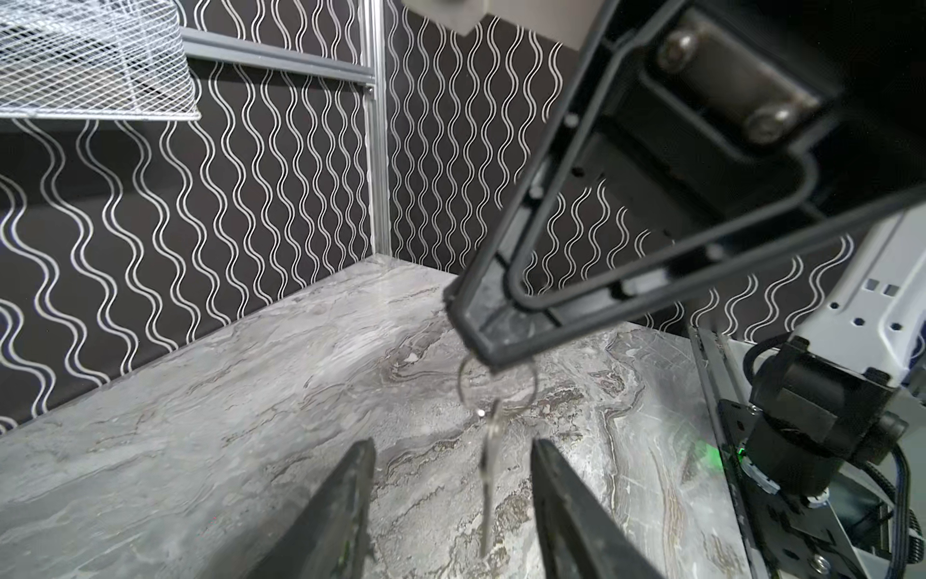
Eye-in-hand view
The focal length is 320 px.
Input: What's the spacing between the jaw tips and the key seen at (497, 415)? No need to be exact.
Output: About 341 mm.
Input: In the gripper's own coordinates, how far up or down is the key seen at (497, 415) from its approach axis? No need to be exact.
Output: 248 mm down.
